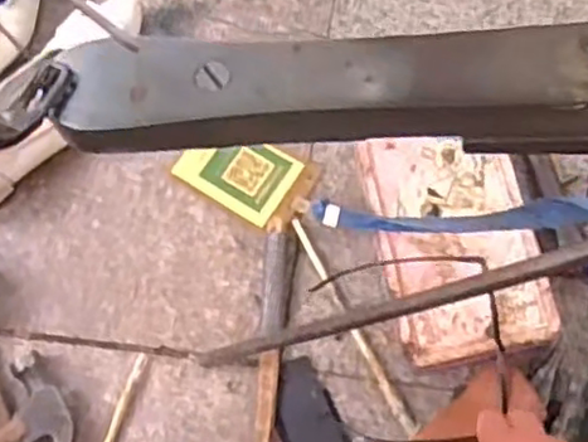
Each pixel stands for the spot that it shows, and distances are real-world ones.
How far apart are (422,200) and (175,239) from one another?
0.212m

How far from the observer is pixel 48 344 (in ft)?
2.179

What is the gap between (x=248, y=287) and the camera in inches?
25.92

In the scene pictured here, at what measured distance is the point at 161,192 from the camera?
2.273 ft

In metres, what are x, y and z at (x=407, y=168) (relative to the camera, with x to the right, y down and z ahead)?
(0.090, -0.042, 0.628)

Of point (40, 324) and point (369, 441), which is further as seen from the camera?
point (40, 324)

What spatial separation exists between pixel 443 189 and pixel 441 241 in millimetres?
43

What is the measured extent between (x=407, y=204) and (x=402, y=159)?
3.9 cm

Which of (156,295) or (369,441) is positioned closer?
(369,441)

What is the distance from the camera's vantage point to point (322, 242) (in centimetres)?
66.4

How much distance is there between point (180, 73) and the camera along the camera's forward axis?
0.198 metres

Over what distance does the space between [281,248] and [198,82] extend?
1.511ft

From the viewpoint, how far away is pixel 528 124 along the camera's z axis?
194 millimetres

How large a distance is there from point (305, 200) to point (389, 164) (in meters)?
0.084

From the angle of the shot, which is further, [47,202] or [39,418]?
[47,202]

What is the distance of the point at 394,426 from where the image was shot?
1.983ft

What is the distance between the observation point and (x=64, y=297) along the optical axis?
677 millimetres

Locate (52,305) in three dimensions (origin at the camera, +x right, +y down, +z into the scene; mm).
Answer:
(-200, 69, 678)

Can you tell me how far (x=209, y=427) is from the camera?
632mm

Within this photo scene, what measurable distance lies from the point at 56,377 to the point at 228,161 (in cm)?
22.4

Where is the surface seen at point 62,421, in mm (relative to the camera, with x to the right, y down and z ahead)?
(-176, 152, 626)
